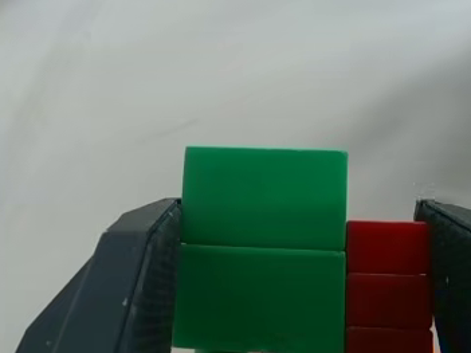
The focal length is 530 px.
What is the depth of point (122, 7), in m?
0.359
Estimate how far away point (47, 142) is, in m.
0.304
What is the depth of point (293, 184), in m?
0.100
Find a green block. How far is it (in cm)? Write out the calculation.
Location: (246, 196)
Edges: (182, 195), (346, 201)
Span in pixels = sqrt((346 - 182)^2 + (201 - 195)^2) = 164 px
Physical span ≈ 3.1 cm
Depth = focal length * physical span / span in pixels = 530 * 3.1 / 164 = 10.0 cm
